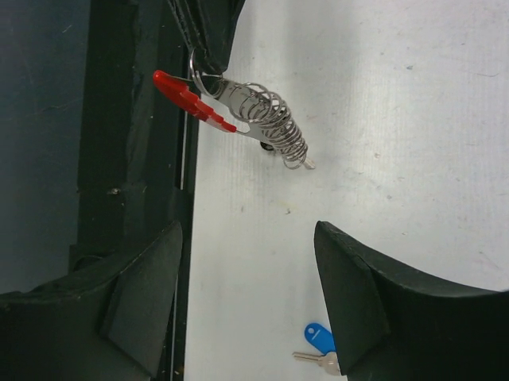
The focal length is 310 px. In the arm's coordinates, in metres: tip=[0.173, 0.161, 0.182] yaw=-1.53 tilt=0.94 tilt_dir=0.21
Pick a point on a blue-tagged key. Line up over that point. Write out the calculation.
Blue-tagged key: pixel (319, 336)
Where the gripper would land: (287, 216)
Offset right in the picture ≈ 0.034 m
Offset up in the picture ≈ -0.122 m
Picture right, in the arm's axes = (cos(yaw), sin(yaw)) = (cos(-1.53), sin(-1.53)) = (0.041, -0.999)
Picture up, in the arm's axes = (-sin(yaw), cos(yaw)) = (0.999, 0.041)
Move = offset right × picture right + offset up × picture up = 0.034 × (0.041, -0.999) + (-0.122) × (0.999, 0.041) = (-0.120, -0.039) m
Target = tip + move = (0.173, 0.161) + (-0.120, -0.039) = (0.053, 0.122) m
Length of the move = √((-0.120)² + (-0.039)²) = 0.126 m
Already lined up (within 0.02 m)? 0.126 ≥ 0.02, so no
